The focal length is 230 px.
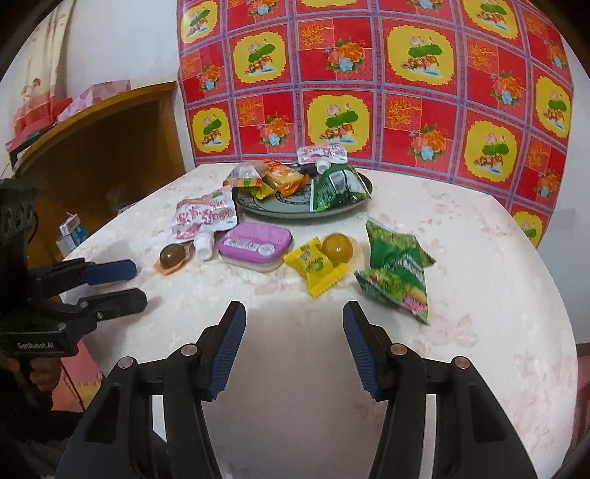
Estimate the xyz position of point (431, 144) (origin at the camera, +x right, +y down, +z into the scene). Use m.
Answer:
(0.236, -0.179, 0.313)

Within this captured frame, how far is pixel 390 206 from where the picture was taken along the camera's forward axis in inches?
10.06

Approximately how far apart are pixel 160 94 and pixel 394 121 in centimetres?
52.3

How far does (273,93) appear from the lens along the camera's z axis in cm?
36.0

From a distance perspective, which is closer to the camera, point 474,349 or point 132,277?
point 474,349

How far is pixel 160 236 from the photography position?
0.766 ft

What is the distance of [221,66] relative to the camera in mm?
347

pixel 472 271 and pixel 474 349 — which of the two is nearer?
pixel 474 349

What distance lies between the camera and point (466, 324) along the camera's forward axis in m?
0.12

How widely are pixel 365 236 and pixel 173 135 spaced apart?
0.55 metres

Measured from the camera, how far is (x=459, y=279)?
0.15m

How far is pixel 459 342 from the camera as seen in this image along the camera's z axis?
10.8cm

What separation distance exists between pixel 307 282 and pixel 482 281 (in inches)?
6.02

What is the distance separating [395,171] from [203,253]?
354mm

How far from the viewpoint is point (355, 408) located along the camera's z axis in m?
0.09

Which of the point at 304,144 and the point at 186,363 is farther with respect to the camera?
the point at 304,144

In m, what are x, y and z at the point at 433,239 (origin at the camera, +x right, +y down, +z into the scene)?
(0.138, -0.008, 0.198)

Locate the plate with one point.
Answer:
[280, 209]
